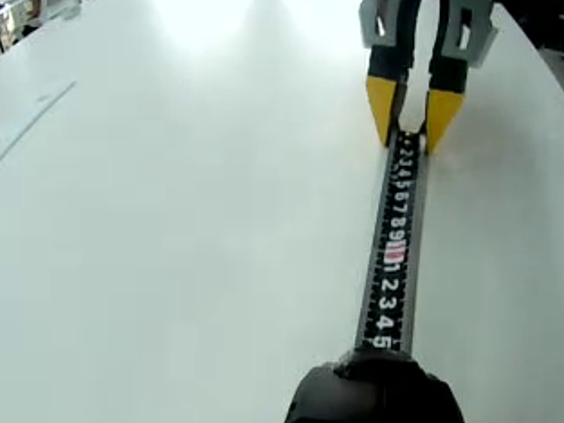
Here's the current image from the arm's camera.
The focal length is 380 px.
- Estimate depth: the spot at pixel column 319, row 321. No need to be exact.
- 7 in
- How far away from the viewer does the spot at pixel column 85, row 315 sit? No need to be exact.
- 8 in
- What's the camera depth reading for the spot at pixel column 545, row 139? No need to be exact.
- 10 in
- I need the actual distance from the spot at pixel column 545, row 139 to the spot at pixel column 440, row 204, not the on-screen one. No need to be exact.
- 6 in
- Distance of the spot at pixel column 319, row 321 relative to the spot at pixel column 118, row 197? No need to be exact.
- 7 in
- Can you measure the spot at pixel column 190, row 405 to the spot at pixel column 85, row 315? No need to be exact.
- 3 in
